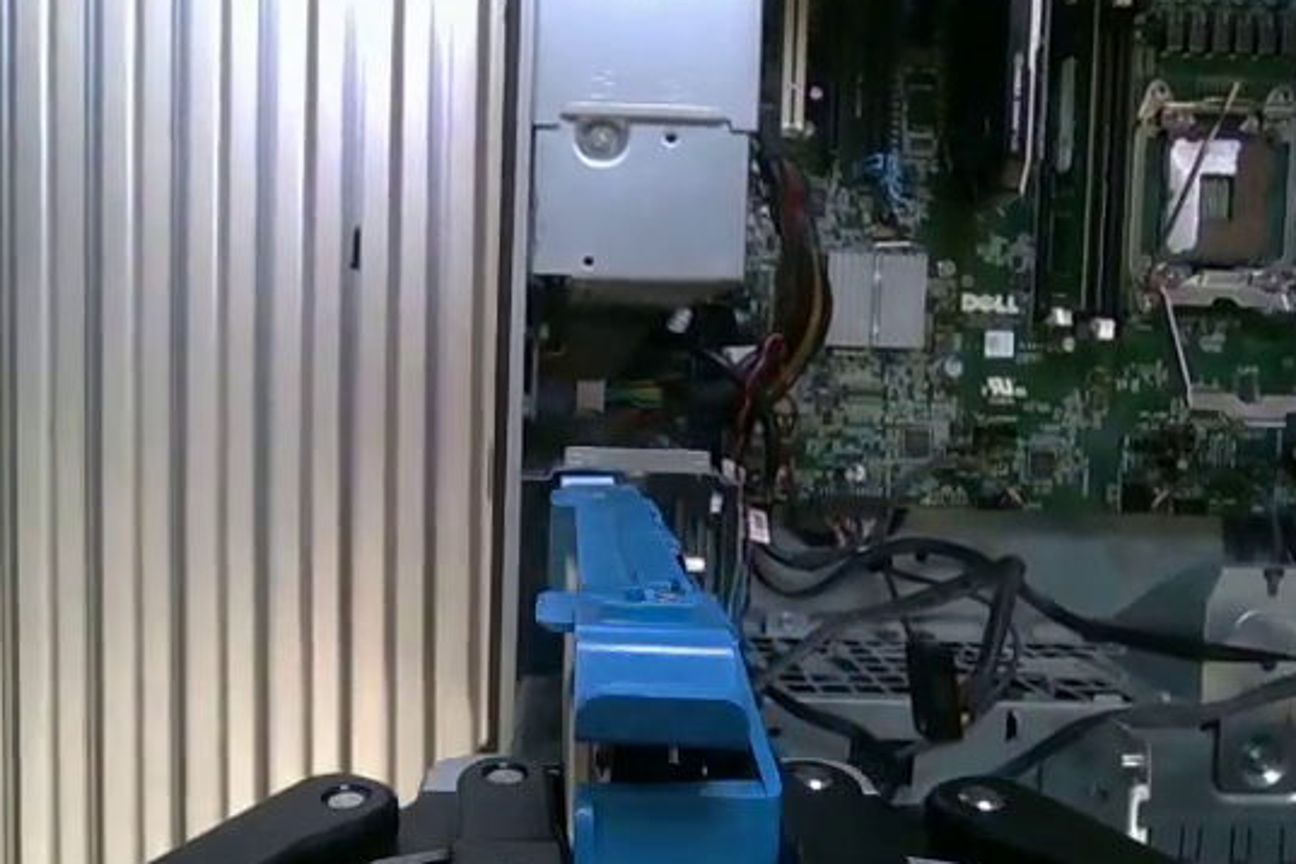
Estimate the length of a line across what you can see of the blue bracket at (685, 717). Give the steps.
True span ≈ 2.1 cm
Edges: (570, 734), (756, 707)
Span in the image = √((756 − 570)² + (734 − 707)²) = 188 px
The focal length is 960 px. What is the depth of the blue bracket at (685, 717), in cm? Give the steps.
Distance from the camera = focal length × true span / span in the image = 960 × 2.1 / 188 = 10.7 cm
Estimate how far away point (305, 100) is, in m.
0.45
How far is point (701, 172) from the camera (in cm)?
28.2
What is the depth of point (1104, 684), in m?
0.38
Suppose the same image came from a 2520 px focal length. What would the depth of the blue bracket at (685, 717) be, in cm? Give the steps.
Distance from the camera = focal length × true span / span in the image = 2520 × 2.1 / 188 = 28.1 cm
